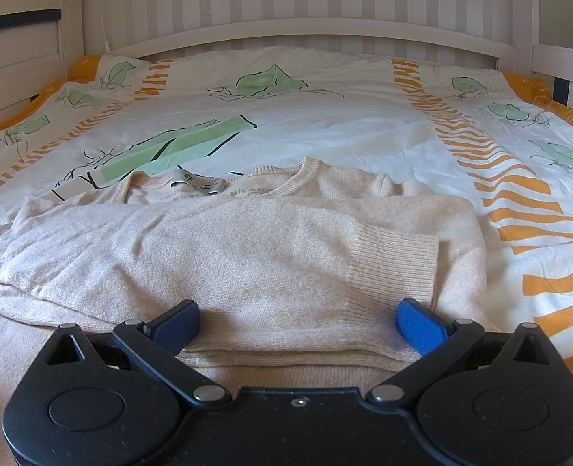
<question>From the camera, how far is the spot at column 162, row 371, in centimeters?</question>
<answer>6.3 cm.</answer>
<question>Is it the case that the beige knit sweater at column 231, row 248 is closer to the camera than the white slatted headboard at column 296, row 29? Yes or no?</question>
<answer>Yes.</answer>
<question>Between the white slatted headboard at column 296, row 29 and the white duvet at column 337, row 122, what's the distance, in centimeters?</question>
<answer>74.6 cm.</answer>
